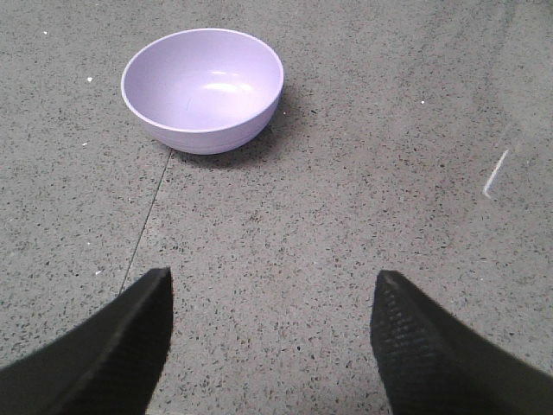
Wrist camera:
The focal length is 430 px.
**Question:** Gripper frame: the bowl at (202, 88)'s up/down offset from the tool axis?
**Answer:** up: 1.8 cm

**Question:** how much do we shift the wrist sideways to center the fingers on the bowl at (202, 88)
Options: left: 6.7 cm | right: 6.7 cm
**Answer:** left: 6.7 cm

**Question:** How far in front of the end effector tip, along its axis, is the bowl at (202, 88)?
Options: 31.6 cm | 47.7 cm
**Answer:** 31.6 cm

